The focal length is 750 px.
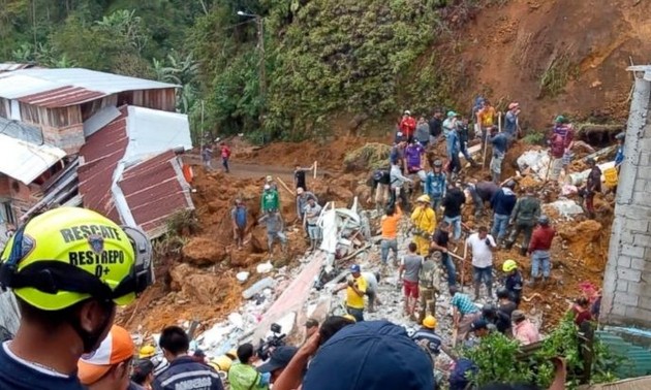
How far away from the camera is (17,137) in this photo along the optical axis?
801 inches

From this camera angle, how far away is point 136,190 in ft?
59.3

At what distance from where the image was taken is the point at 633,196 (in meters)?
8.81

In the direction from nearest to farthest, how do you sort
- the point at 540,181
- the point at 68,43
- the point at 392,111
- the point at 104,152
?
the point at 540,181 → the point at 104,152 → the point at 392,111 → the point at 68,43

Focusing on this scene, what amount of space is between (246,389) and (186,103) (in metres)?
25.2

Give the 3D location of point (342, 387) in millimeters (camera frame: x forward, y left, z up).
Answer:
(2090, -48, -537)

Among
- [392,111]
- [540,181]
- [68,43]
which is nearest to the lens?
[540,181]

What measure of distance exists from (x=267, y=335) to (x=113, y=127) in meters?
9.55

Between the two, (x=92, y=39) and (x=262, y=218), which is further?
(x=92, y=39)

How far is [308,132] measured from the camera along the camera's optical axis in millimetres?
24328

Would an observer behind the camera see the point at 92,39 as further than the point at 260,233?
Yes

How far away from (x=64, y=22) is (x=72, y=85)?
2244 centimetres

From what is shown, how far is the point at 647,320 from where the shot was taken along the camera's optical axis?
9008mm

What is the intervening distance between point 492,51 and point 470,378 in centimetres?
1577

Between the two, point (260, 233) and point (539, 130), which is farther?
point (539, 130)

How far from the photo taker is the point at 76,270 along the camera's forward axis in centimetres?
233

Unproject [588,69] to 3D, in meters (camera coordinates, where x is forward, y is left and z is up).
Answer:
(20.05, -7.03, 3.36)

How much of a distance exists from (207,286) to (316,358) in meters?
13.2

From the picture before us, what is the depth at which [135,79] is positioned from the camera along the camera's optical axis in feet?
73.5

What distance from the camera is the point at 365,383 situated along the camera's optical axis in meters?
2.06

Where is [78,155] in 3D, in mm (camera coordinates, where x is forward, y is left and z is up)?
(19391, 6402, 1029)

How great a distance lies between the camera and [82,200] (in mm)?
18531

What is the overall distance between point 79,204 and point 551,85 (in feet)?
41.9
